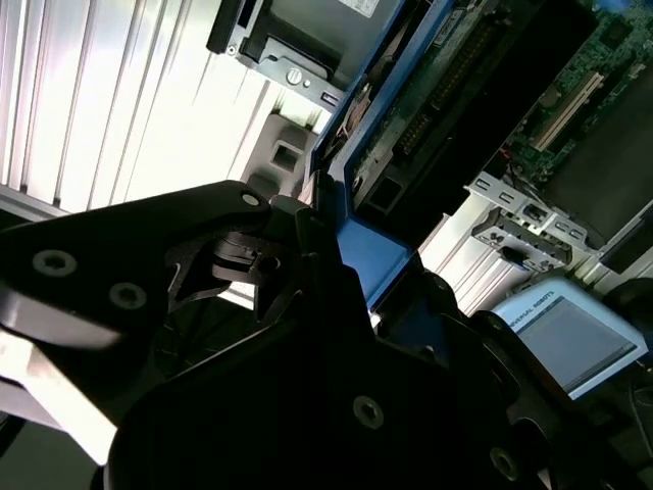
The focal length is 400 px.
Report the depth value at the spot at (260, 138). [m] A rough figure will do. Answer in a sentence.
The spot at (260, 138) lies at roughly 0.45 m from the camera.
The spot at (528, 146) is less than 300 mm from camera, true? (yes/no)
no
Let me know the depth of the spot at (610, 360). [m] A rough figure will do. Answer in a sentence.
The camera sees the spot at (610, 360) at a depth of 0.59 m.
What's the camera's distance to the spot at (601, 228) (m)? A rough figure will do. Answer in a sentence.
The camera sees the spot at (601, 228) at a depth of 0.34 m.
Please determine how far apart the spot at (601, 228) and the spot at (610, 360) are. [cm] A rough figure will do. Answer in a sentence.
A straight line from the spot at (601, 228) to the spot at (610, 360) would be 37 cm long.
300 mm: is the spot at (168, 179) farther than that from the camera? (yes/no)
yes
